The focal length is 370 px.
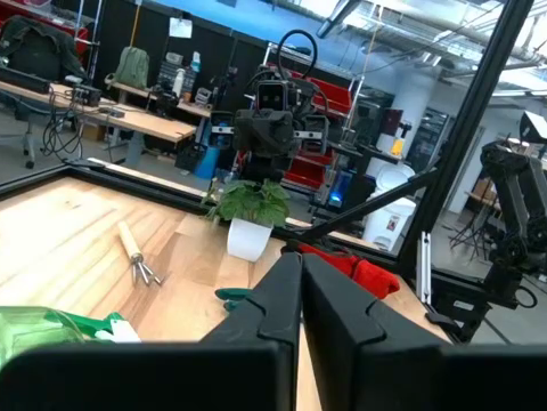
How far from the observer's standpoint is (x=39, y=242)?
46.8 centimetres

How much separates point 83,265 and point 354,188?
3.523 metres

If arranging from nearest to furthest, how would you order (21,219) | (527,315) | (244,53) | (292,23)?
1. (21,219)
2. (527,315)
3. (244,53)
4. (292,23)

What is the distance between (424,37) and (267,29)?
1.985 m

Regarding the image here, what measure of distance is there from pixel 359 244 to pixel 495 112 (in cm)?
498.1

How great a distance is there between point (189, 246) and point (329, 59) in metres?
4.680

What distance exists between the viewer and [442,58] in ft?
15.462

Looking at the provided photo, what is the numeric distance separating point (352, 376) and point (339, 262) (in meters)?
0.576

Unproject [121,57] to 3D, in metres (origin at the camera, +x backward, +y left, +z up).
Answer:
(-4.027, 1.678, 1.624)

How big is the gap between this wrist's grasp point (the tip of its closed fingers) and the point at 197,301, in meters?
0.381

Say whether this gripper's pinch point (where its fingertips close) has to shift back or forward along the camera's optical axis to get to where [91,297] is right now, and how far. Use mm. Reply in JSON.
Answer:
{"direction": "forward", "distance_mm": 290}

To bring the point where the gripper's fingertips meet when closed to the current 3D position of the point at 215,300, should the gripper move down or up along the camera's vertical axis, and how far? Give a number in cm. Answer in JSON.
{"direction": "down", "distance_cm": 10.4}

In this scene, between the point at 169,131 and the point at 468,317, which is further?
the point at 169,131

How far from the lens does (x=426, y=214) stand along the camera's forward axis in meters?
0.777

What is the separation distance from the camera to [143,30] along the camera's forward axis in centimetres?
410.4

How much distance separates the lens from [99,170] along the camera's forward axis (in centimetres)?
78.2

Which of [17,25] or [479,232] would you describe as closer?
[17,25]

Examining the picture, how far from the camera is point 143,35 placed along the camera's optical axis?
4109 mm

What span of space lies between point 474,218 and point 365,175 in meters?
1.811

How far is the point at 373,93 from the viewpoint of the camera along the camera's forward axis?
4.758 meters

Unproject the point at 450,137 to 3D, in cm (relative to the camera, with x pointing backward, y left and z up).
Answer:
(-75.4, -36.0, 13.8)

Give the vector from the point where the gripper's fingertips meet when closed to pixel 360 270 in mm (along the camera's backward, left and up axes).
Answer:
(-512, -137, -88)

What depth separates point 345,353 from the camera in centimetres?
6.6

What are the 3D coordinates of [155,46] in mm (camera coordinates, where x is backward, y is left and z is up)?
(-4125, 1330, 1787)

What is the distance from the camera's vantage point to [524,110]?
4503 millimetres

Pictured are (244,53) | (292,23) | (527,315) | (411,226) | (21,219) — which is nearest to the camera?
(21,219)

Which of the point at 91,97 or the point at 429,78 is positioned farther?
the point at 429,78
